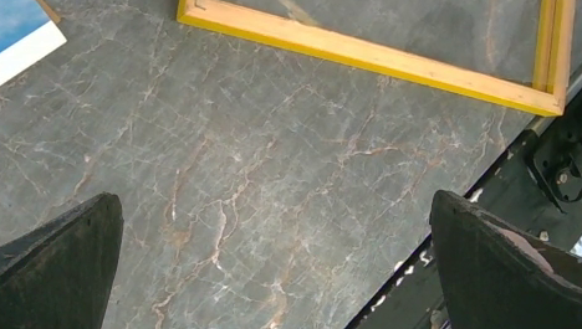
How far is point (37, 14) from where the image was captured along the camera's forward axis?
30.2 centimetres

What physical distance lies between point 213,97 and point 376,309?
20.1 centimetres

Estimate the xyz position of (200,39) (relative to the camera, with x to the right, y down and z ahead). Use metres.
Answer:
(-0.060, -0.083, 0.349)

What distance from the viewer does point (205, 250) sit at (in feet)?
1.169

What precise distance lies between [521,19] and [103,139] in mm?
364

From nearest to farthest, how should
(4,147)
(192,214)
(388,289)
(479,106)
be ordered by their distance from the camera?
1. (4,147)
2. (192,214)
3. (388,289)
4. (479,106)

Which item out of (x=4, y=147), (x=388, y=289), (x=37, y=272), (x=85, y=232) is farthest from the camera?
(x=388, y=289)

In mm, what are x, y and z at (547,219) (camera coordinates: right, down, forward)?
(227, 48, 481)

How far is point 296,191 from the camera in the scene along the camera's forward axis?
382 millimetres

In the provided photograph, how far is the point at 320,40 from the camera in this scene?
14.34 inches

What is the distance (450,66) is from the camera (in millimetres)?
413

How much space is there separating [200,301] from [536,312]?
0.291 metres

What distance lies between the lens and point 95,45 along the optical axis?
1.058 feet

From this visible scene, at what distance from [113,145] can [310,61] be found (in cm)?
14.8

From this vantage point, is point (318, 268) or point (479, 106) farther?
point (479, 106)

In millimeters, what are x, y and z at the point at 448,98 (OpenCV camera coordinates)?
(127, -54, 435)

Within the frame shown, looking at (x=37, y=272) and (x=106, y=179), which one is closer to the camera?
(x=37, y=272)

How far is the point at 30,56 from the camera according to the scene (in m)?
0.300

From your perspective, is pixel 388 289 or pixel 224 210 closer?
pixel 224 210

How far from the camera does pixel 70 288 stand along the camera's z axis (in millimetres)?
112

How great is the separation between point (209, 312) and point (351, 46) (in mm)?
205

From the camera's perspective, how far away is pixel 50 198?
0.316 m

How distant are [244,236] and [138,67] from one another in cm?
13.1
